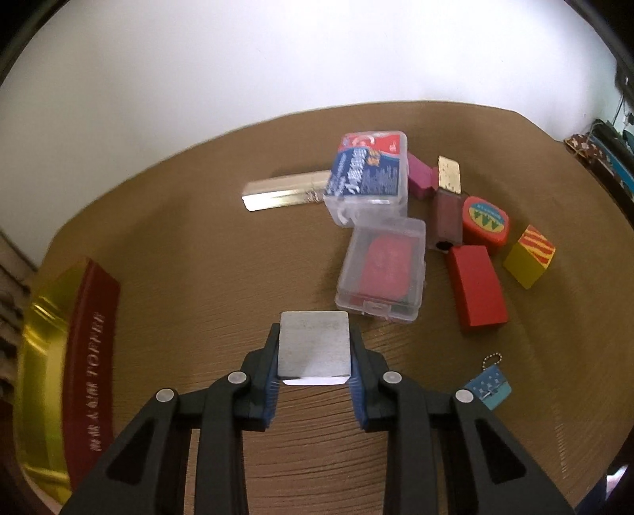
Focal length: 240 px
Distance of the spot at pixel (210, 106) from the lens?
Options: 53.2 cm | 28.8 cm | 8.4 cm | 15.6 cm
28.8 cm
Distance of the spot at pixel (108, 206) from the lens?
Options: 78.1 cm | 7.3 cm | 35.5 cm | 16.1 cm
35.5 cm
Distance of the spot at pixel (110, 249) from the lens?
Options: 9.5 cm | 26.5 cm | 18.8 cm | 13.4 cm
26.5 cm
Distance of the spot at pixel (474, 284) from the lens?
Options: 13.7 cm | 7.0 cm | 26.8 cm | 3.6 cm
13.7 cm
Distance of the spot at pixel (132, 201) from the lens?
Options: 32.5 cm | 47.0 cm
32.5 cm
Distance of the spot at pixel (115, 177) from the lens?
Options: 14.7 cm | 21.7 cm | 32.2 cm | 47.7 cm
32.2 cm
